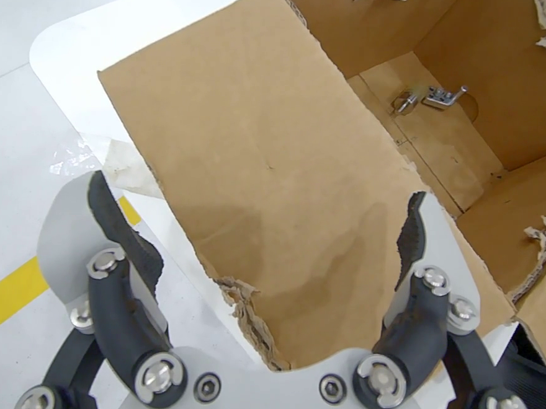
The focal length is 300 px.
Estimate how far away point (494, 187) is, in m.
0.35
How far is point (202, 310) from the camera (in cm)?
75.7
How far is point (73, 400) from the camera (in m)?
0.07
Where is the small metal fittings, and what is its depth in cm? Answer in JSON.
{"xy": [429, 100], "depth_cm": 38.3}
